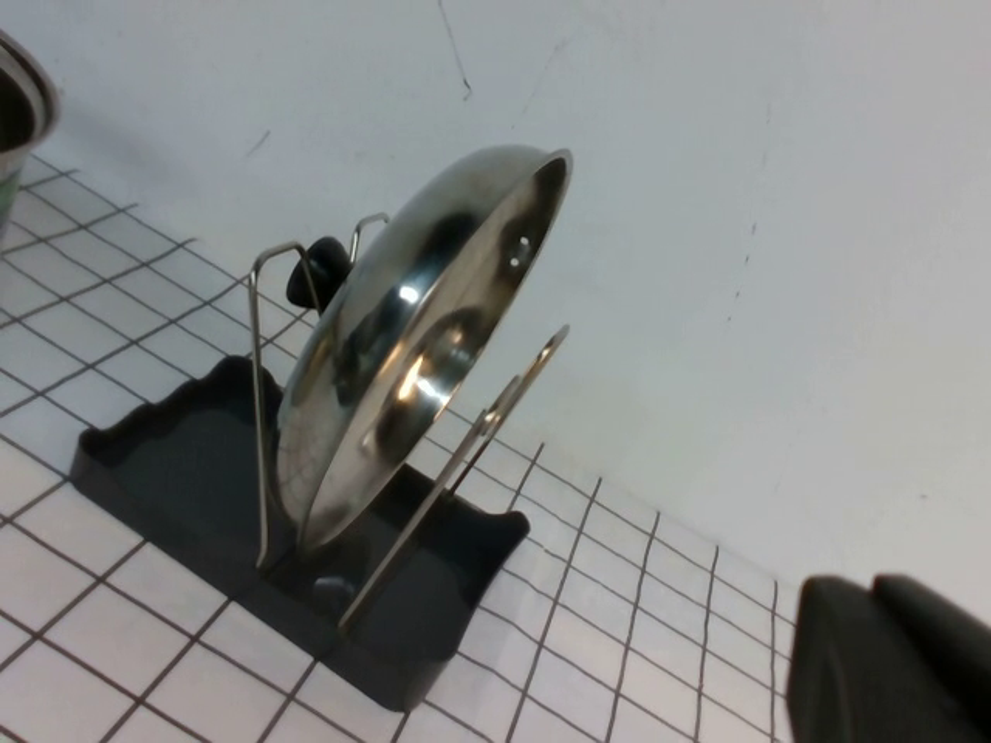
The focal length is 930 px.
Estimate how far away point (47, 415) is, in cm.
48.0
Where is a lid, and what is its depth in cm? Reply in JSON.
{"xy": [394, 347], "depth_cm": 34.4}
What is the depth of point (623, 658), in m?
0.536
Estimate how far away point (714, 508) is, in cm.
67.8
